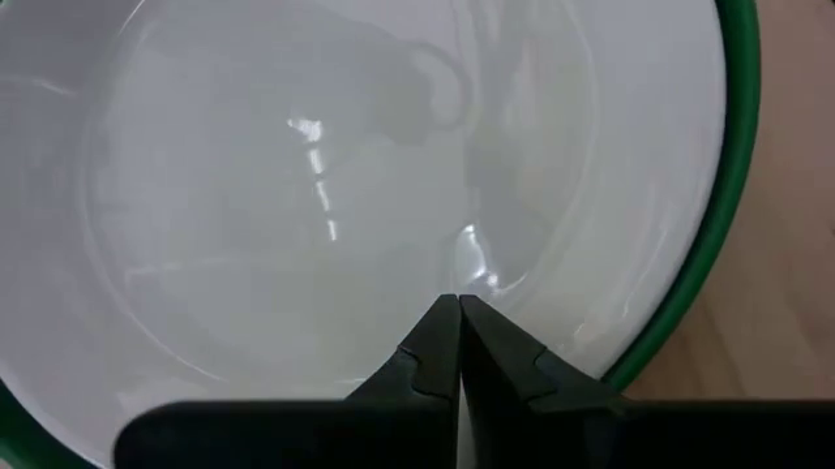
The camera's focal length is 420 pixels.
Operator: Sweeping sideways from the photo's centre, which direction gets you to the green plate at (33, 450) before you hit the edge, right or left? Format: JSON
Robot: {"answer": "left"}
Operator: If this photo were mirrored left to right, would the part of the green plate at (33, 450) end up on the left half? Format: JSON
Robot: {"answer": "no"}
